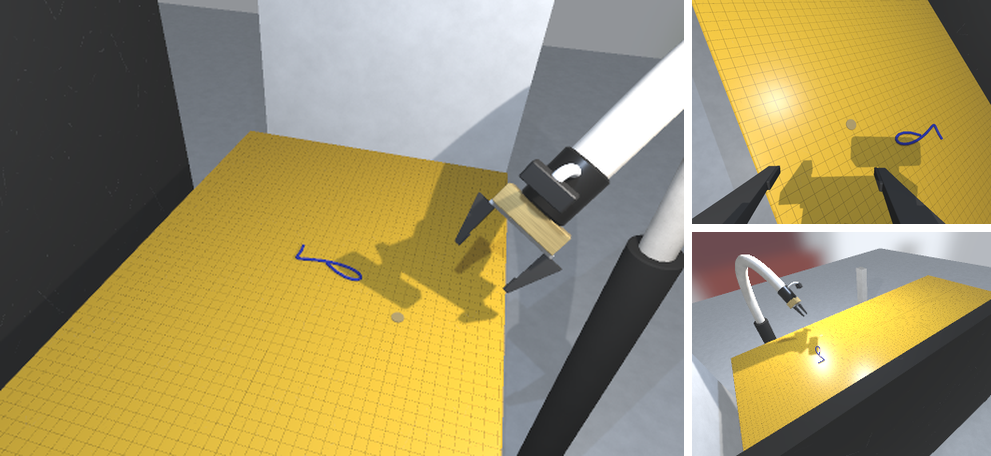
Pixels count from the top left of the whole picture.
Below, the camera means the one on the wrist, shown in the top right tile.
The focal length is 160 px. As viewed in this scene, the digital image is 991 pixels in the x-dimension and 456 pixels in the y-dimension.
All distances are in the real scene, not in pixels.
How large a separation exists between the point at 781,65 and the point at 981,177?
472 millimetres

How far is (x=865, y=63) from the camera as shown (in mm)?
326

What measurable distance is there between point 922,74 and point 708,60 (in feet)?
4.10

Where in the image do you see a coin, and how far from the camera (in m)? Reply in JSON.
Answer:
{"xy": [850, 124], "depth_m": 0.270}

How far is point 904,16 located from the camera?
0.43 meters

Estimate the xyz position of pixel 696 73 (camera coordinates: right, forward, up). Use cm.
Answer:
(-88.6, 98.5, 23.6)

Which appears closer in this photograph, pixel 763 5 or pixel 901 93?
pixel 763 5

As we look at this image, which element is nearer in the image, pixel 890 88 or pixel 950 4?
pixel 890 88

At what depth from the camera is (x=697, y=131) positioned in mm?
903

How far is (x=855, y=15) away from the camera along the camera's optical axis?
0.36 metres

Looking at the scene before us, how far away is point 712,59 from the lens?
1040 mm

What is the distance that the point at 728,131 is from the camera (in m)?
0.96

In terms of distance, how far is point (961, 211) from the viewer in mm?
306

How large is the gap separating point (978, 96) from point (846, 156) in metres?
0.44

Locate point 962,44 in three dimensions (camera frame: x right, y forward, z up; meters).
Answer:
(0.474, 0.631, 0.263)

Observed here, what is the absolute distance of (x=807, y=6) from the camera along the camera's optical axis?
12.32 inches

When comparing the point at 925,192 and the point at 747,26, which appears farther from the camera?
the point at 925,192

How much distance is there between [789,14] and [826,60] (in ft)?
0.35
